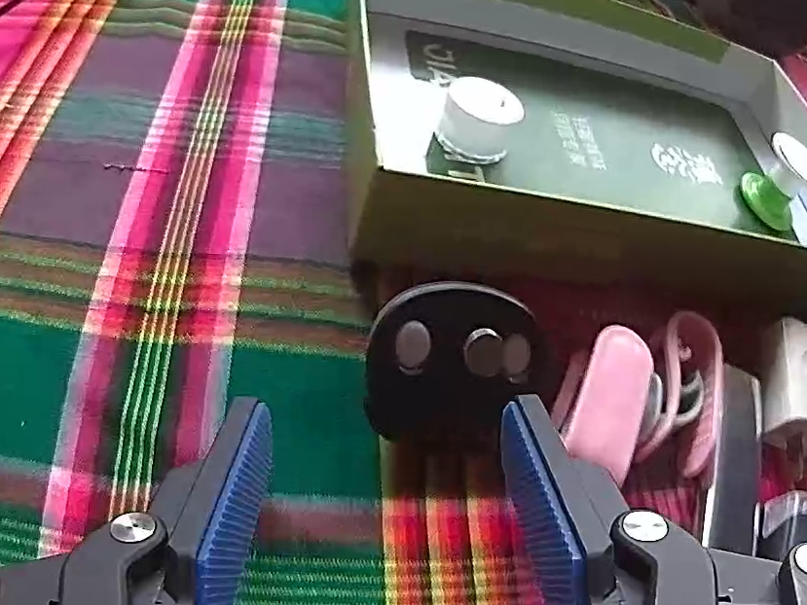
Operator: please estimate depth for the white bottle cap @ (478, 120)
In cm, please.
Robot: 18.9 cm
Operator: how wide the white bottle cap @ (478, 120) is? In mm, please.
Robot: 24 mm
